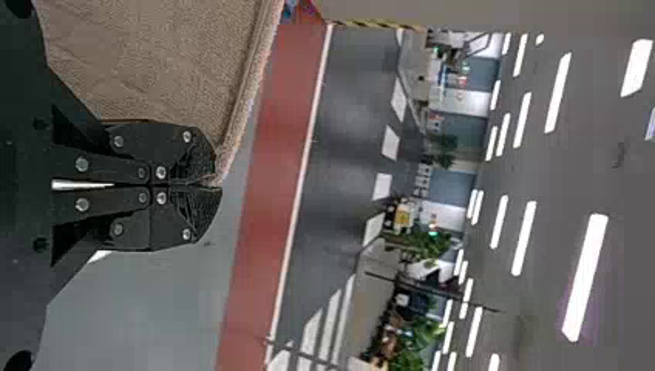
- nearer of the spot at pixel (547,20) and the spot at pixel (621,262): spot at pixel (547,20)
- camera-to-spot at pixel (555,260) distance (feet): 13.3
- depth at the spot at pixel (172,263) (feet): 5.4
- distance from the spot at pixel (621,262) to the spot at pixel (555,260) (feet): 4.7
